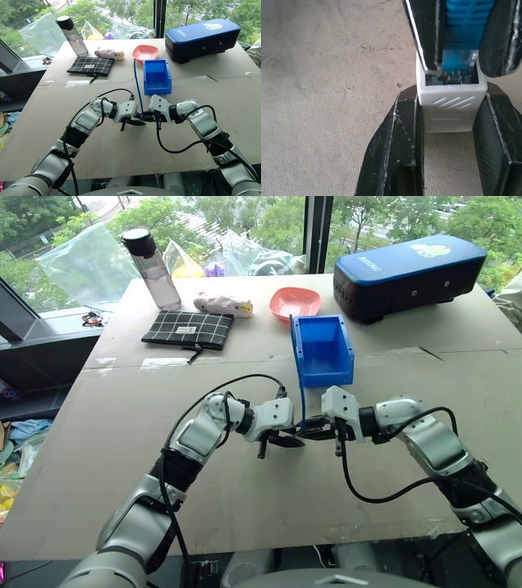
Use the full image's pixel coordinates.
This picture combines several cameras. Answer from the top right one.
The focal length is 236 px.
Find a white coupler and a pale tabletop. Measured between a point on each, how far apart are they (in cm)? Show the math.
White coupler: pixel (450, 103), depth ≈ 8.2 cm
Pale tabletop: pixel (312, 54), depth ≈ 11.7 cm
Gap in the image plane ≈ 6.9 cm
Depth gap = 11.7 - 8.2 = 3.5 cm
Distance = √(gap in the image plane² + depth gap²) = √(6.9² + 3.5²) = 7.7 cm
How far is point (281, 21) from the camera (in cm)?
12.8
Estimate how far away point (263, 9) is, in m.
0.132
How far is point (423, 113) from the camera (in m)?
0.090
